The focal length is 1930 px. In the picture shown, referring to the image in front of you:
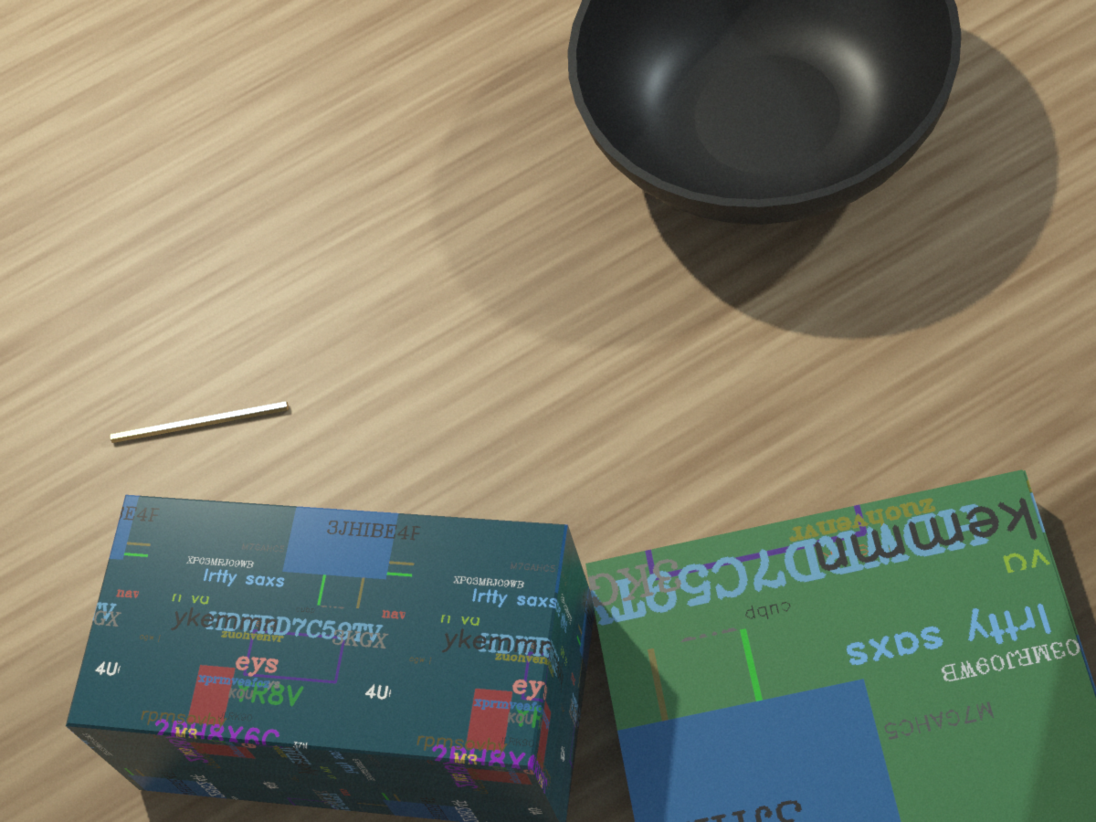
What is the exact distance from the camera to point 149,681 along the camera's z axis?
55.5cm

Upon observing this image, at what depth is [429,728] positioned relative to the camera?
536mm

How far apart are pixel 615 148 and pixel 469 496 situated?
126mm

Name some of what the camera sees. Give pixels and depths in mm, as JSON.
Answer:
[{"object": "bowl", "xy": [762, 97], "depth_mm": 693}]

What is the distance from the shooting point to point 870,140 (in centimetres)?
67.4

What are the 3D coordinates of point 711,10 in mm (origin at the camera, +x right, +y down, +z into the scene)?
(60, -147, 705)

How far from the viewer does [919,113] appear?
2.162 feet

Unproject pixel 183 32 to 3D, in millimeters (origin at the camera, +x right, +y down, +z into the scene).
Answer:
(-143, -148, 753)

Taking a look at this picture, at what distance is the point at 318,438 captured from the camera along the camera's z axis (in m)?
0.66

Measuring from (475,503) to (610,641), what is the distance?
2.98 inches

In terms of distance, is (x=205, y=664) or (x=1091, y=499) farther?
(x=1091, y=499)

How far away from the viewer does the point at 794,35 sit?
2.306 feet

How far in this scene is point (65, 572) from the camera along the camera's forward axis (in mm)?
650

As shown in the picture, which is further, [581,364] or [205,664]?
[581,364]

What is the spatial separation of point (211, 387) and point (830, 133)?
23.6 centimetres

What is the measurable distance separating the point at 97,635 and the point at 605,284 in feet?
0.71

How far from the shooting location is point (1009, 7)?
2.297 ft
